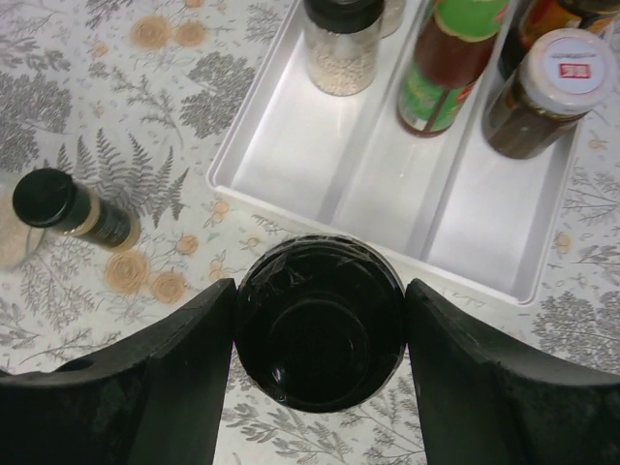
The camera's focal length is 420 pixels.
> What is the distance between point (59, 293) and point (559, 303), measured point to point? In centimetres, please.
around 42.6 cm
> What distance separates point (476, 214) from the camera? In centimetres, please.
around 35.9 cm
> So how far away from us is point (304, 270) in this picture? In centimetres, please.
around 13.0 cm
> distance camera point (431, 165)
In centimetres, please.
around 37.0 cm
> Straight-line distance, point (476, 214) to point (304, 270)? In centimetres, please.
around 27.3 cm
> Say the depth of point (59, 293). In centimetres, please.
around 36.6 cm
